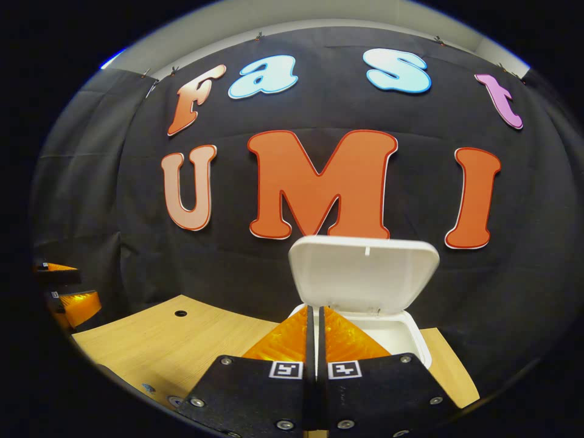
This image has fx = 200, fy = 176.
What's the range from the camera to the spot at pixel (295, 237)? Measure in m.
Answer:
~0.448 m
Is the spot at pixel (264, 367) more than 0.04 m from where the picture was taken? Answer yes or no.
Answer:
yes
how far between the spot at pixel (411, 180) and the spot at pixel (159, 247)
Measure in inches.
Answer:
~33.2 in
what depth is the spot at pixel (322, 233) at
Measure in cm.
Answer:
~42.4 cm
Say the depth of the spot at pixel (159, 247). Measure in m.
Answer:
~0.628 m
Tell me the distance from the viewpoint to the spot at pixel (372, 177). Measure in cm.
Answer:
~36.4 cm
